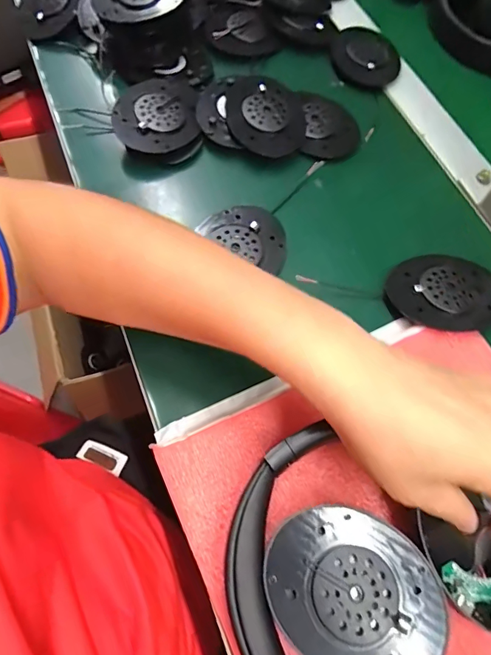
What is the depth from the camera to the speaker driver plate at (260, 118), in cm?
36.7
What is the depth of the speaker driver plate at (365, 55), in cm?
41.7
